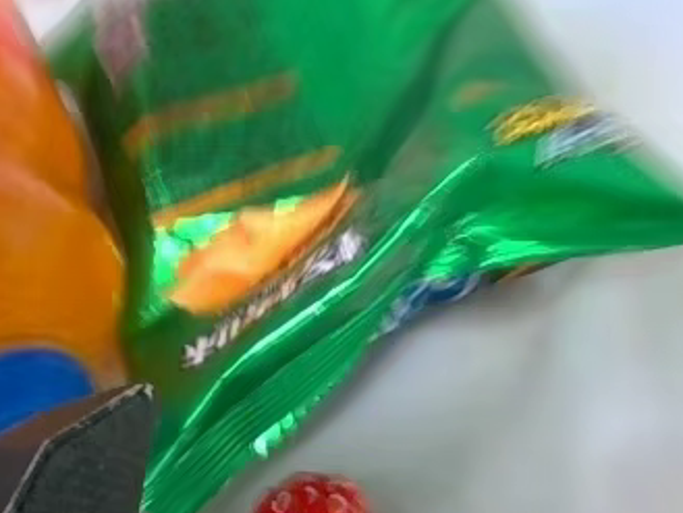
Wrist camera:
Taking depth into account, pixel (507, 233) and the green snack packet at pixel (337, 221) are 1.4 inches apart.
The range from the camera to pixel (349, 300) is 6.4 inches.
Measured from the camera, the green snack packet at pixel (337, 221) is 6.8 inches away.
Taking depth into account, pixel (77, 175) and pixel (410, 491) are 3.9 inches apart.
